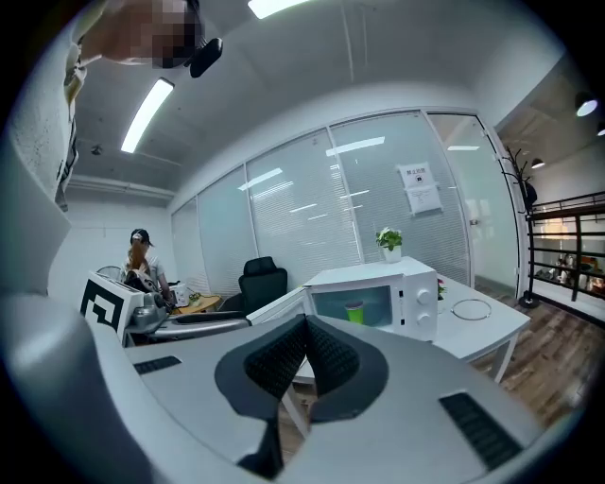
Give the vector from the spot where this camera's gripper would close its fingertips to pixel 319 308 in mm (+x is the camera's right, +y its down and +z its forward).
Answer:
(69, 221, 442)

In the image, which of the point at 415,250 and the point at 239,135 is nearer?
the point at 415,250

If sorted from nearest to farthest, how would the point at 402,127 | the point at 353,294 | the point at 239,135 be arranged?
1. the point at 353,294
2. the point at 402,127
3. the point at 239,135

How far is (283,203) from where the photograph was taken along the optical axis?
5.032ft

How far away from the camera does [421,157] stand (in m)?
1.050

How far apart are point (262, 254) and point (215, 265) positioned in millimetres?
925

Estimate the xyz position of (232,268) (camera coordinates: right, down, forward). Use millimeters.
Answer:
(-983, 372, 1806)

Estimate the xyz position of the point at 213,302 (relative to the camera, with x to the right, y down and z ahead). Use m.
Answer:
(-1.088, 0.734, 1.459)

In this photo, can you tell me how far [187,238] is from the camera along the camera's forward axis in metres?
2.191

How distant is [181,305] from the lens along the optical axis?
4.420 feet

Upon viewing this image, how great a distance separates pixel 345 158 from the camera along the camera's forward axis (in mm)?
1303

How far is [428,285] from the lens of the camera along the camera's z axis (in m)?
0.333

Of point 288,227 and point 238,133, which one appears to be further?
point 238,133

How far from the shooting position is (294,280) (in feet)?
4.936

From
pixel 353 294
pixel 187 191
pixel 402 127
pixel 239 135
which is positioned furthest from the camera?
pixel 187 191

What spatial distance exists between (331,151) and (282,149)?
604 mm

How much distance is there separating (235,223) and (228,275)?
741mm

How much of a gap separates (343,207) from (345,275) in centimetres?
92.1

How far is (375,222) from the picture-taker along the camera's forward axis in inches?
48.41

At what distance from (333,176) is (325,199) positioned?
0.259 meters

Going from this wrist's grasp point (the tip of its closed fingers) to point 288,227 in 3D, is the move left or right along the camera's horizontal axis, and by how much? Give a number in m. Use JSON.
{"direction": "left", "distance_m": 0.156}

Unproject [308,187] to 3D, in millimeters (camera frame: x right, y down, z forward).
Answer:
(50, -569, 1435)

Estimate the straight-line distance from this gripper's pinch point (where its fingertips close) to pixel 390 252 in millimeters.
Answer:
559

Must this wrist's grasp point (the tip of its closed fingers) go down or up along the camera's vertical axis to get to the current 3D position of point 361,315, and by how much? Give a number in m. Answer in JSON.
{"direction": "down", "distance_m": 0.236}

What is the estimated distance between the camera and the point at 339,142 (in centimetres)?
131.4

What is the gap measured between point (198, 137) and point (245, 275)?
2788 millimetres

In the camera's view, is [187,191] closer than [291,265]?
No
